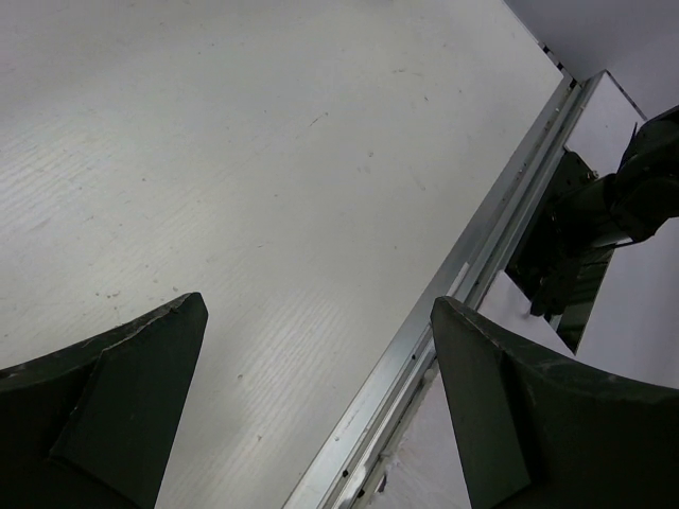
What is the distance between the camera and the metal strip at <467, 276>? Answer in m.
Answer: around 0.360 m
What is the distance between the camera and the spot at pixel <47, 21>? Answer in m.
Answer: around 0.258 m
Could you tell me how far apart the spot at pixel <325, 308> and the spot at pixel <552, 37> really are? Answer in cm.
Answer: around 53.7 cm
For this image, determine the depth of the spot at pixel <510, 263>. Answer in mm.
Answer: around 378 mm
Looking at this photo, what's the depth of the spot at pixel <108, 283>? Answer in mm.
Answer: around 234 mm
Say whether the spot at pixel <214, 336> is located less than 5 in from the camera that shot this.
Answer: no
